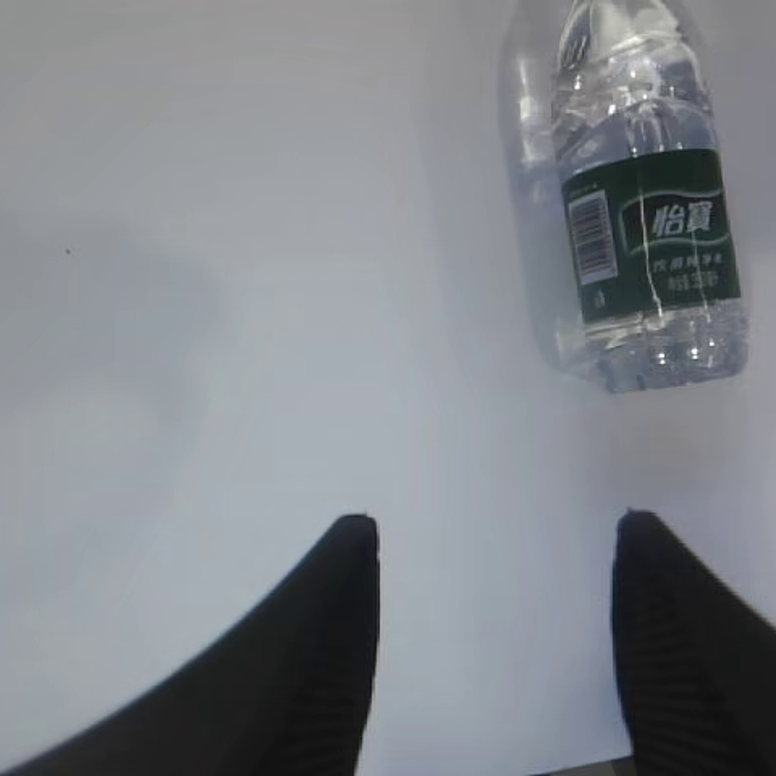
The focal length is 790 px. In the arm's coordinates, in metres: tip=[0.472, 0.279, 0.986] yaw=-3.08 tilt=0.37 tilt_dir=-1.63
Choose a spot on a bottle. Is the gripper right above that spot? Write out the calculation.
Bottle: pixel (634, 128)
Where the gripper would land: (465, 439)
Offset right in the picture ≈ 0.056 m
Offset up in the picture ≈ 0.115 m
Picture right, in the arm's axes = (cos(yaw), sin(yaw)) = (cos(-3.08), sin(-3.08)) = (-0.998, -0.062)
Picture up, in the arm's axes = (-sin(yaw), cos(yaw)) = (0.062, -0.998)
Move = offset right × picture right + offset up × picture up = 0.056 × (-0.998, -0.062) + 0.115 × (0.062, -0.998) = (-0.049, -0.118) m
New position = tip + move = (0.472, 0.279) + (-0.049, -0.118) = (0.423, 0.161) m
Length of the move = √((-0.049)² + (-0.118)²) = 0.128 m
Lined up (within 0.02 m)? 0.128 ≥ 0.02, so no
